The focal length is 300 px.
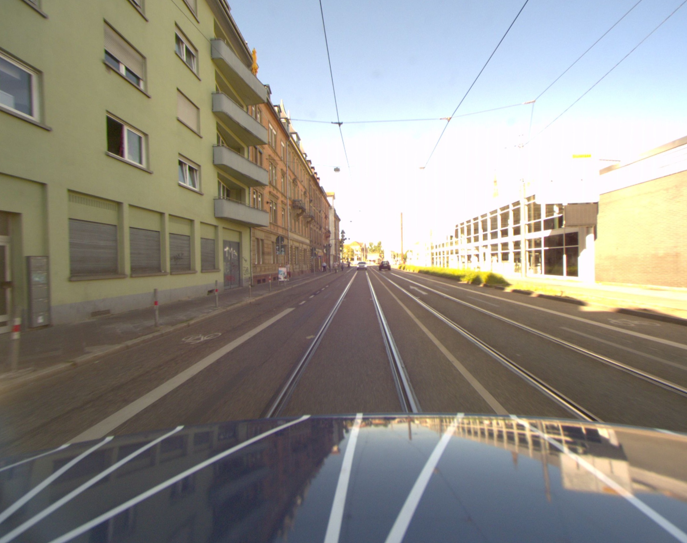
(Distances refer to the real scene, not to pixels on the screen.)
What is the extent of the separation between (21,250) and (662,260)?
20993 mm

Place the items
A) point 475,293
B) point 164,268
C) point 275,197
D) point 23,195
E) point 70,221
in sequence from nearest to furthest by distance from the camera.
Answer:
point 23,195
point 70,221
point 164,268
point 475,293
point 275,197

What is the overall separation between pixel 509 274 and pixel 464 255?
14548 millimetres

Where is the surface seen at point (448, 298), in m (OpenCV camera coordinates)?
(4.52, 1.15, 12.63)

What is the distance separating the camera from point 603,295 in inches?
449

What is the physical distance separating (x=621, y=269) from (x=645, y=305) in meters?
6.11

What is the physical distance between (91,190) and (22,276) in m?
2.87

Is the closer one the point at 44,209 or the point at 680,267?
the point at 44,209

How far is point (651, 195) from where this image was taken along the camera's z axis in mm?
11921

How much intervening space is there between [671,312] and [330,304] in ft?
34.5

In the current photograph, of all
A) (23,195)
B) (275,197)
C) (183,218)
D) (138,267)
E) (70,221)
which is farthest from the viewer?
(275,197)

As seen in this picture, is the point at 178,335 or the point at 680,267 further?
the point at 680,267

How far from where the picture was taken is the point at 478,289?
643 inches

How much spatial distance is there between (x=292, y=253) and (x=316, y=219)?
17.7 meters

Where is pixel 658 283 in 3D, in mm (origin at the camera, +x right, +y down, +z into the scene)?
(13241, 497, 11817)

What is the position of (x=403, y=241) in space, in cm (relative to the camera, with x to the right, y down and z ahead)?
(1386, -694, 6756)

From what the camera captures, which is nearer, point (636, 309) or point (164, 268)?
point (636, 309)

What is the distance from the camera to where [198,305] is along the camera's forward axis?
12471 mm

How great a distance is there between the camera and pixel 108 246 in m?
9.69

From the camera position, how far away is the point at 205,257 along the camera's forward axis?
1536 cm

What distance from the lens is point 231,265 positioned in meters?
18.3

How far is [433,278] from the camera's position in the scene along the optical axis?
2635 centimetres

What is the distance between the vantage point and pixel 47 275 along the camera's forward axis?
303 inches
